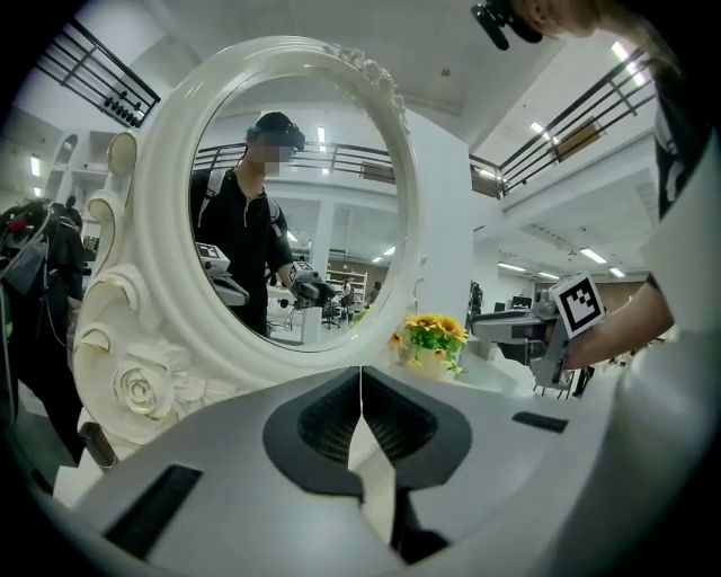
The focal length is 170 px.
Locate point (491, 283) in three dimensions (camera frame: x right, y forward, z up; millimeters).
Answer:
(3179, 3475, 61)

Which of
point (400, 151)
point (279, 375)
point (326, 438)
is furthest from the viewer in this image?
point (400, 151)

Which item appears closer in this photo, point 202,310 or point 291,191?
point 202,310

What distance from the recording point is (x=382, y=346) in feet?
1.169

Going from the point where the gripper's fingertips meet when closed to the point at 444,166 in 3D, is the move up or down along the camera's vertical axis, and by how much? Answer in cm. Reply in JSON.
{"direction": "up", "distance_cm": 64.2}

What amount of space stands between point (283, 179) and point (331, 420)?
3.330 m

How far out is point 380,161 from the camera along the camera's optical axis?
286.1 cm

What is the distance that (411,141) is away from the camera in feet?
1.250

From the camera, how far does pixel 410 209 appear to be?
440 millimetres

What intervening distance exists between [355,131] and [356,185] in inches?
50.78

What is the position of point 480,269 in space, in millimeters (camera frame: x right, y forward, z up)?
(2894, 3545, 383)

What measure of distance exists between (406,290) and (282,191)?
3081mm

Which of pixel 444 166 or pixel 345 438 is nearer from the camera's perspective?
pixel 345 438

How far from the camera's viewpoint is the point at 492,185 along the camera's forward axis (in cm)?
245.0

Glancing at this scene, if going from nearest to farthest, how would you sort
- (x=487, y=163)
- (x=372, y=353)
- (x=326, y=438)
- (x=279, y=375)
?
1. (x=326, y=438)
2. (x=279, y=375)
3. (x=372, y=353)
4. (x=487, y=163)

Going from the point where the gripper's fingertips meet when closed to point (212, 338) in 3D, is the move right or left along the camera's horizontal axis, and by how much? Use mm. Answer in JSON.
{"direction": "left", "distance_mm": 149}

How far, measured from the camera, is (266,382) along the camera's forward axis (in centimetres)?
17.6

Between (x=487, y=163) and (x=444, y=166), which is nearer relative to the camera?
(x=444, y=166)

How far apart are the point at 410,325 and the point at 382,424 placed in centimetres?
35.1

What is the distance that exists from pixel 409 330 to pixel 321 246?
2.665 m

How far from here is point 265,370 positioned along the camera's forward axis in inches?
6.84

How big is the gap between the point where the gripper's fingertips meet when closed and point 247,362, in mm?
142

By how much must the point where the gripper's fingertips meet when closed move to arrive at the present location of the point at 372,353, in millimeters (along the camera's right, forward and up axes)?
(19, 220, -83)

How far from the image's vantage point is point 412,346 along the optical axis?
404 mm

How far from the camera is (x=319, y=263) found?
2.867 meters

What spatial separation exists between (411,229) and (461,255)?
0.445 m

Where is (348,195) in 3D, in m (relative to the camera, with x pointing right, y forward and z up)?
(-0.177, 2.759, 1.579)
